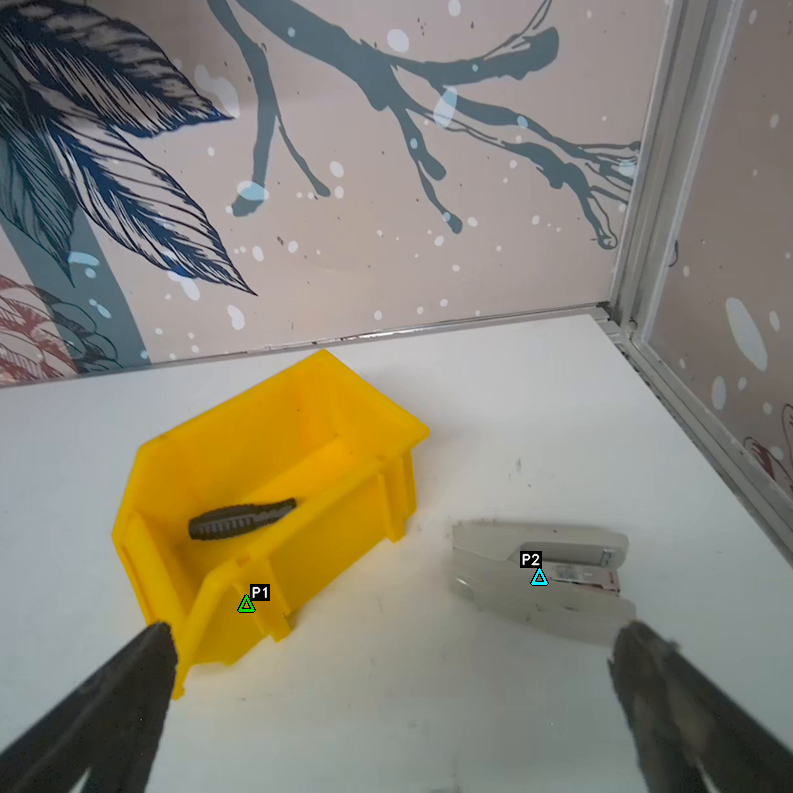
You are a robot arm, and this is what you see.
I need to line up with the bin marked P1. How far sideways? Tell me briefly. Close to 7.5 centimeters to the left.
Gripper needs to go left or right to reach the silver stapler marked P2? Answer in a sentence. That's right.
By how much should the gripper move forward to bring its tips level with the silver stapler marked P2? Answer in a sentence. The silver stapler marked P2 is 11.5 centimeters ahead.
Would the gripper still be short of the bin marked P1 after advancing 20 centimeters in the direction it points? nope
